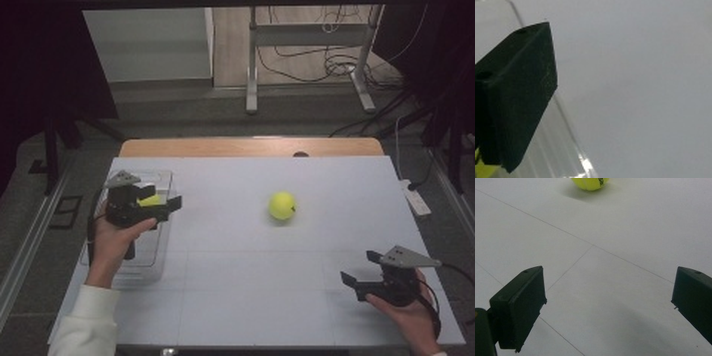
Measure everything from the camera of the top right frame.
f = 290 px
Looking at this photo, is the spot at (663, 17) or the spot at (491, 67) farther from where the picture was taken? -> The spot at (663, 17)
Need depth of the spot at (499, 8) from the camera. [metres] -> Roughly 0.312 meters
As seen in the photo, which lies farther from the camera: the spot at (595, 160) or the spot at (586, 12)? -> The spot at (586, 12)
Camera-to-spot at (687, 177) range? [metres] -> Roughly 0.226 meters
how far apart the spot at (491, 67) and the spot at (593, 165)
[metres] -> Roughly 0.164 meters
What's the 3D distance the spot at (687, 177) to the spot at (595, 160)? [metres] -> Roughly 0.075 meters
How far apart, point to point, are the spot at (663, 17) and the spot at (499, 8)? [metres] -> Roughly 0.180 meters
